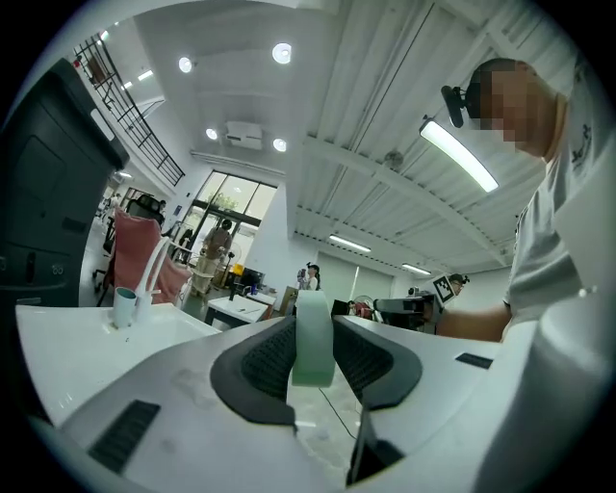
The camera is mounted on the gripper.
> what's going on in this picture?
a gripper with dark jaws holds a pale green object above a white surface in a bright, high-ceilinged room, with a person wearing a head-mounted device on the right and others in the background.
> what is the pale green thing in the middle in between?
the gripper's two dark jaws
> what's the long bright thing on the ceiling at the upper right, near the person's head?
a ceiling light
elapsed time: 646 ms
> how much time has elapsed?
646 ms
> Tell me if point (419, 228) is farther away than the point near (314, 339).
yes
